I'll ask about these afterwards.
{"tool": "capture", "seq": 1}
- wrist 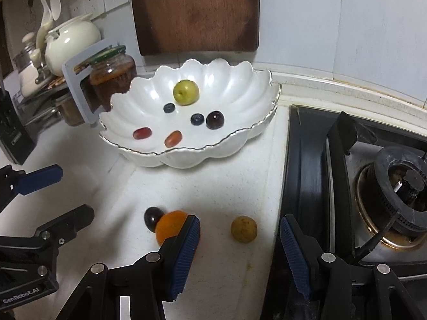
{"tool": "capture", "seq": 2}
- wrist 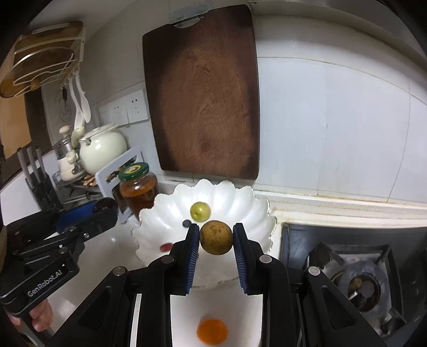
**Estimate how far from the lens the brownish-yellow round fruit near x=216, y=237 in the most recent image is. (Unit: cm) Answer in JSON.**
{"result_cm": 10.9}

